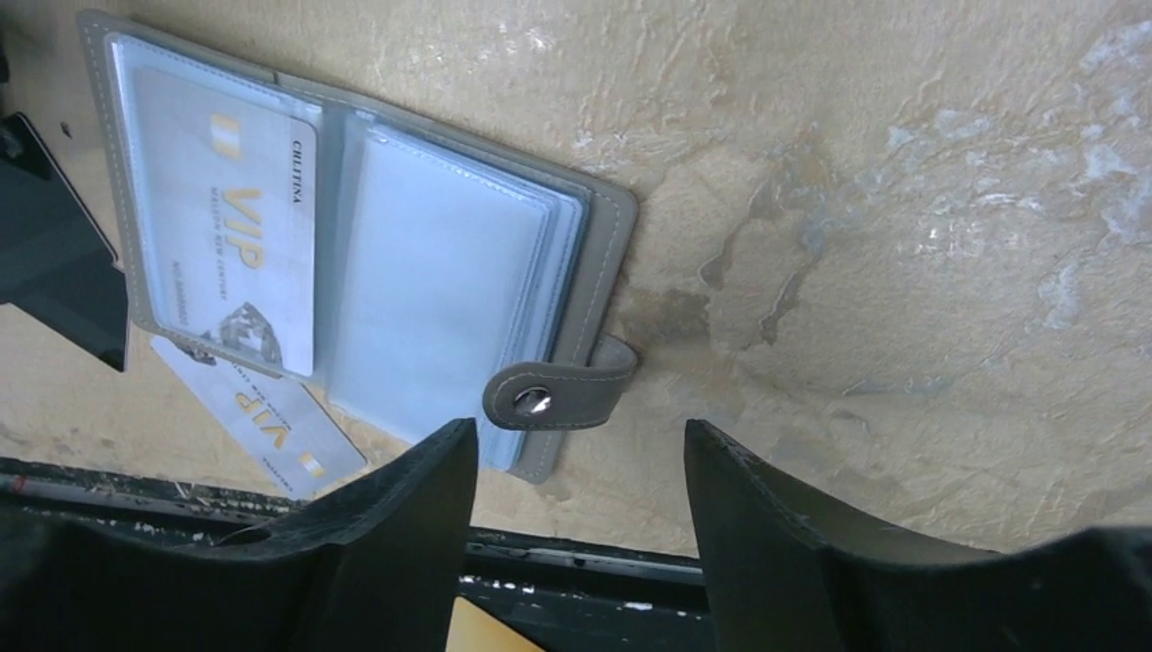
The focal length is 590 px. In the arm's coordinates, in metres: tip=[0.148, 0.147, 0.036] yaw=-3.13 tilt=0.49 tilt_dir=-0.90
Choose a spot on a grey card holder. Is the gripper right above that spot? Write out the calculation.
Grey card holder: at (366, 254)
Going straight down, the gripper lands at: (587, 425)
Error right in the image ≈ -0.069 m
Error up in the image ≈ 0.037 m
Image right, in the arm's axes = (cos(yaw), sin(yaw)) = (cos(-3.13), sin(-3.13)) = (-1.000, -0.012)
Image up, in the arm's axes = (-sin(yaw), cos(yaw)) = (0.012, -1.000)
Move = error right × image right + error up × image up = -0.069 × (-1.000, -0.012) + 0.037 × (0.012, -1.000) = (0.069, -0.036) m
Goal = tip + move = (0.148, 0.147) + (0.069, -0.036) = (0.217, 0.111) m
Distance to move = √(0.069² + (-0.036)²) = 0.078 m
Lined up (within 0.02 m)? 0.078 ≥ 0.02, so no
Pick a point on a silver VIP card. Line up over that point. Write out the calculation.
Silver VIP card: at (222, 148)
Going straight down, the gripper lands at: (587, 425)
Error right in the image ≈ -0.109 m
Error up in the image ≈ 0.065 m
Image right, in the arm's axes = (cos(yaw), sin(yaw)) = (cos(-3.13), sin(-3.13)) = (-1.000, -0.012)
Image up, in the arm's axes = (-sin(yaw), cos(yaw)) = (0.012, -1.000)
Move = error right × image right + error up × image up = -0.109 × (-1.000, -0.012) + 0.065 × (0.012, -1.000) = (0.110, -0.064) m
Goal = tip + move = (0.148, 0.147) + (0.110, -0.064) = (0.258, 0.083) m
Distance to move = √(0.110² + (-0.064)²) = 0.127 m
Lined up already (within 0.02 m)? 0.127 ≥ 0.02, so no
